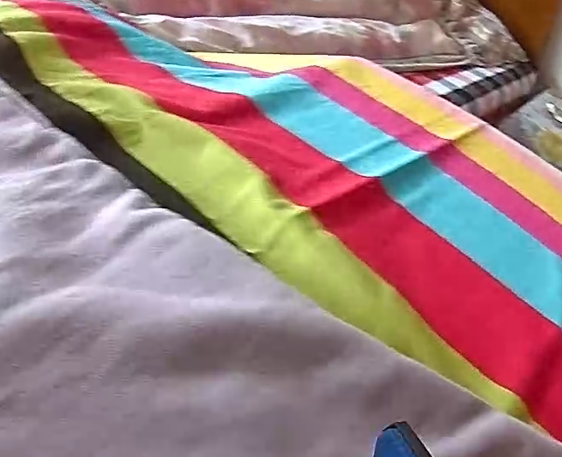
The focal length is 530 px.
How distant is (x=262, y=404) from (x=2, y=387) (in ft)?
0.309

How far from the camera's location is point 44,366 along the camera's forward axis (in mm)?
173

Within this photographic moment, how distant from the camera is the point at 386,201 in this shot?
1.037 feet

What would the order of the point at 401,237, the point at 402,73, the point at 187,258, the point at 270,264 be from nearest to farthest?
the point at 187,258 < the point at 270,264 < the point at 401,237 < the point at 402,73

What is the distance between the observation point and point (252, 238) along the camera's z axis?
263 mm

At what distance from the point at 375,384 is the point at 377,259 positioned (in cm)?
8.9

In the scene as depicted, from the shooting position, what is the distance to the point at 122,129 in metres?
0.316

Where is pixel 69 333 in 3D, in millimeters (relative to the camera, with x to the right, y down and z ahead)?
(-79, 39, 185)

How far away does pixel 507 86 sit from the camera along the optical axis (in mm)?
1144

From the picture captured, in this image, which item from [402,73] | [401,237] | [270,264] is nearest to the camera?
[270,264]

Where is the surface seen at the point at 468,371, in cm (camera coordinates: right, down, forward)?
(8.8, 6.3, 22.9)

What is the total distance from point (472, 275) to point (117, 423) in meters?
0.205

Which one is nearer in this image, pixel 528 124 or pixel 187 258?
pixel 187 258

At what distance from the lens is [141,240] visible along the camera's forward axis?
0.728 ft

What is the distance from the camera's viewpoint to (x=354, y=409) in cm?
18.5

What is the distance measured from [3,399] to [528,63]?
4.859 feet

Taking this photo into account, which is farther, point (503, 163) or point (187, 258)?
point (503, 163)

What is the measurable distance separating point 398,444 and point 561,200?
13.44 inches

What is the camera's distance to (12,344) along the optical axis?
0.574 ft

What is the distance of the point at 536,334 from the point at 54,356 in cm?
23.6

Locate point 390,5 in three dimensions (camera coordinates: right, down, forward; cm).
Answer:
(26.3, -50.3, 111.3)

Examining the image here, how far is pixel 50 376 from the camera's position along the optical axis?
0.170 meters

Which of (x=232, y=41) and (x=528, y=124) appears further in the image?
(x=528, y=124)
